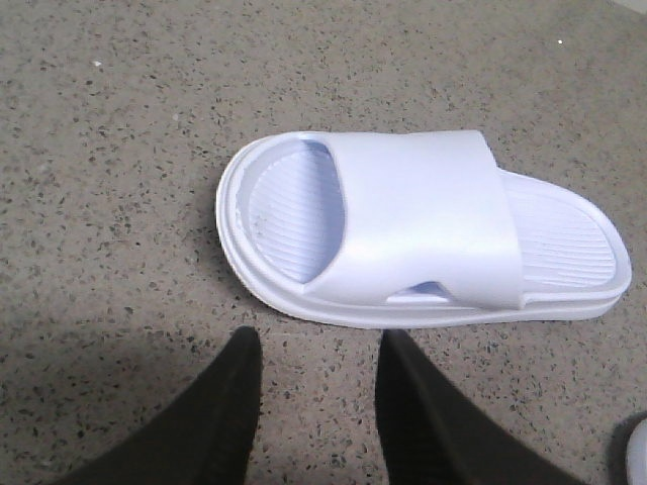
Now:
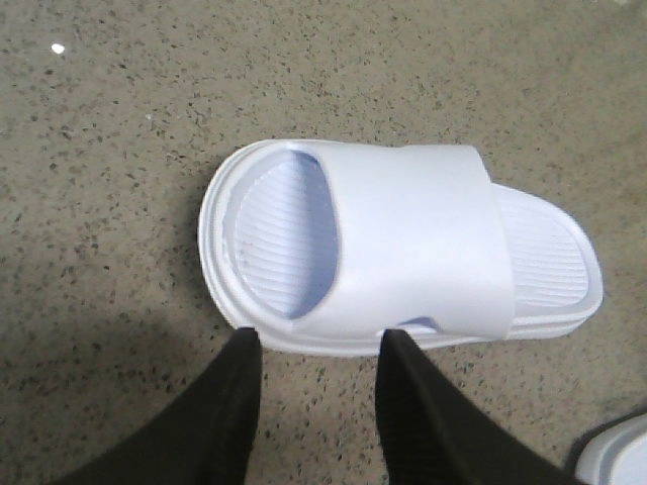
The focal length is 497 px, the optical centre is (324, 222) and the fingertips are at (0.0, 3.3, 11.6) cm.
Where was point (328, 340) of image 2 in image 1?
[340, 304]
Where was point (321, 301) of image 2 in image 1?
[330, 266]
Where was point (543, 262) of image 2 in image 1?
[563, 244]
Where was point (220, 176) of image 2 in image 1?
[235, 161]
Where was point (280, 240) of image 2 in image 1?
[294, 220]
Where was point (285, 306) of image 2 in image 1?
[299, 275]
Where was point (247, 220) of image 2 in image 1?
[262, 199]
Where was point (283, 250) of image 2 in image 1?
[297, 228]
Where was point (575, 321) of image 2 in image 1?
[603, 301]
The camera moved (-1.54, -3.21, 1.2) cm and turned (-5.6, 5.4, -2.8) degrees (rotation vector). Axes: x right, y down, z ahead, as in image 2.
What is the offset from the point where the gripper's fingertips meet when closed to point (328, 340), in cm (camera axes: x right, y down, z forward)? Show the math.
In image 1: (340, 304)
Lens distortion: small
Corrected for the turn = (340, 304) rotated by (5.6, -5.4, 2.8) degrees = (290, 254)
Shift in y = 254 − 340 = -86 px
Pixels from centre = 254 − 222 = 32 px
Depth = (focal length × move down − pixels from centre × move ahead) / shift = (497 × (-3.21) − 32 × 1.2) / (-86) = (-1595.37 − 38.4) / (-86) = -1633.77 / (-86) = 19.0 cm
Right of the camera = (x − centre x) × depth / focal length = (328 − 324) × 19.0 / 497 = 0.2 cm
Down from the camera = (y − centre y) × depth / focal length = (340 − 222) × 19.0 / 497 = 4.5 cm
From the fingertips = (right, down, depth) − fingertips = (0.2, 4.5, 19.0) − (0.0, 3.3, 11.6) = (0.2, 1.2, 7.4) cm
Between the fingers? no
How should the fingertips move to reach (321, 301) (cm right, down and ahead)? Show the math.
In image 1: (330, 266)
Lens distortion: small
Corrected for the turn = (330, 266) rotated by (5.6, -5.4, 2.8) degrees = (282, 216)
Shift in y = 216 − 301 = -85 px
Pixels from centre = 216 − 222 = -6 px
Depth = (focal length × move down − pixels from centre × move ahead) / shift = (497 × (-3.21) − (-6) × 1.2) / (-85) = (-1595.37 − (-7.2)) / (-85) = -1588.17 / (-85) = 18.7 cm
Right of the camera = (x − centre x) × depth / focal length = (321 − 324) × 18.7 / 497 = -0.1 cm
Down from the camera = (y − centre y) × depth / focal length = (301 − 222) × 18.7 / 497 = 3.0 cm
From the fingertips = (right, down, depth) − fingertips = (-0.1, 3.0, 18.7) − (0.0, 3.3, 11.6) = (-0.1, -0.3, 7.1) cm
Between the fingers? no
